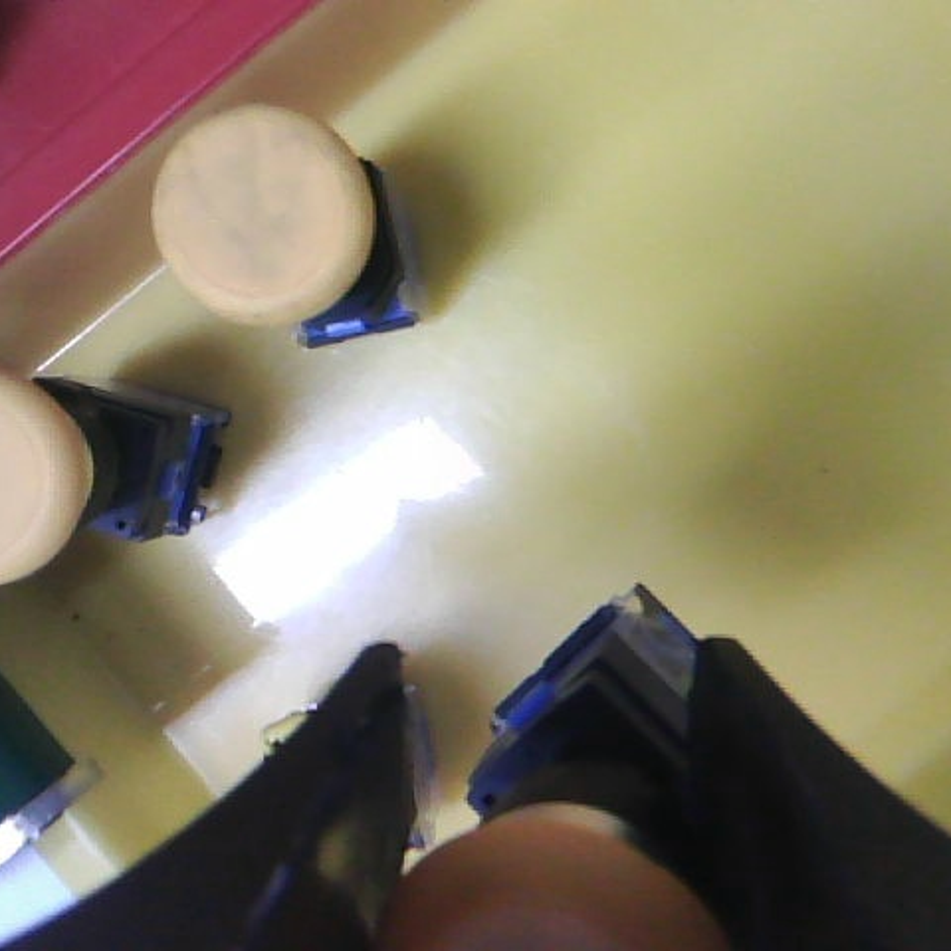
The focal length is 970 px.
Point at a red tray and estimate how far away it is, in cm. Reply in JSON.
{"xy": [82, 78], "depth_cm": 24.4}
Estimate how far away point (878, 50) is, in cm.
23.9
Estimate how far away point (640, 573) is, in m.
0.246
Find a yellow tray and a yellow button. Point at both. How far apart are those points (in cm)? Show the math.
Yellow tray: at (803, 341), depth ~ 24.2 cm
Yellow button: at (262, 193), depth ~ 17.0 cm
Difference in the image plane ~ 11.4 cm
Depth difference = 24.2 - 17.0 = 7.2 cm
Distance = sqrt(difference in the image plane**2 + depth difference**2) = sqrt(11.4**2 + 7.2**2) = 13.5 cm
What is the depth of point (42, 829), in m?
0.188
